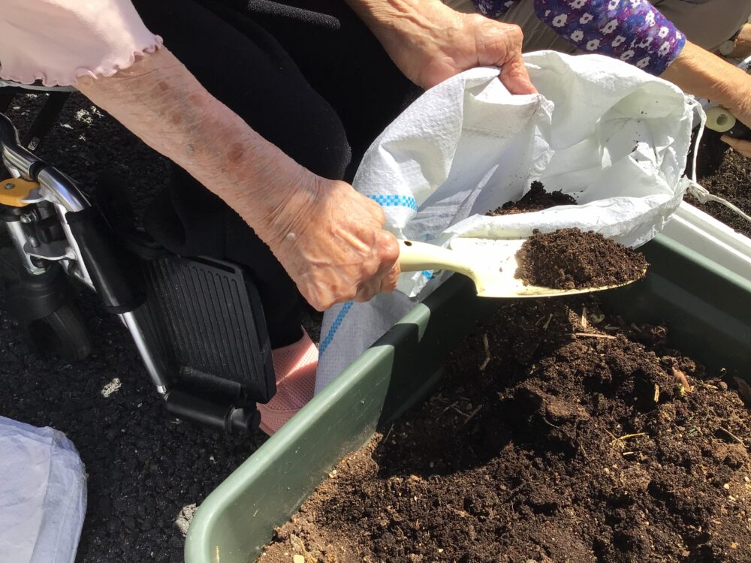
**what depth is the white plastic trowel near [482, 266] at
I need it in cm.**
The depth is 80.6 cm.

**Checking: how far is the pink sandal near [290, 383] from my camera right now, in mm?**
Approximately 989 mm.

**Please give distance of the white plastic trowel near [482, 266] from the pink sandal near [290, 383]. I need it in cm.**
Looks like 28.9 cm.

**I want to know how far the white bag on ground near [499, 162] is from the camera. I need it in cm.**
Around 90.7 cm.

